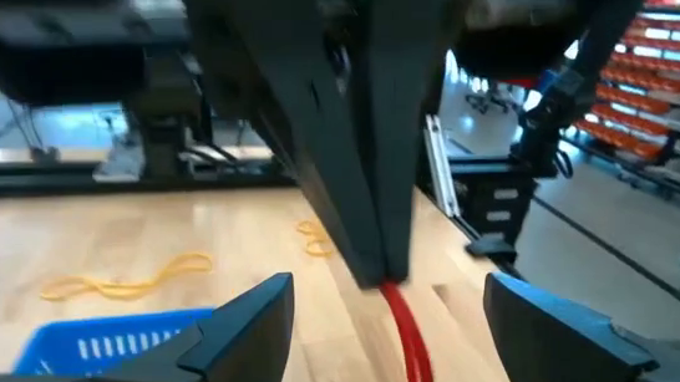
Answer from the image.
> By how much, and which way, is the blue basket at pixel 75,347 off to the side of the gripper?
For the blue basket at pixel 75,347: 0.182 metres left.
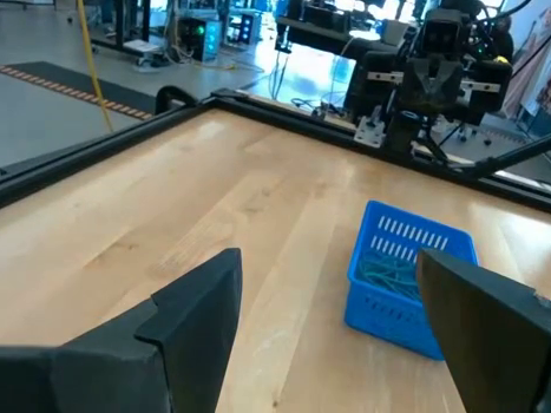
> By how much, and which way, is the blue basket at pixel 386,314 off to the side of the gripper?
For the blue basket at pixel 386,314: 0.062 metres right.
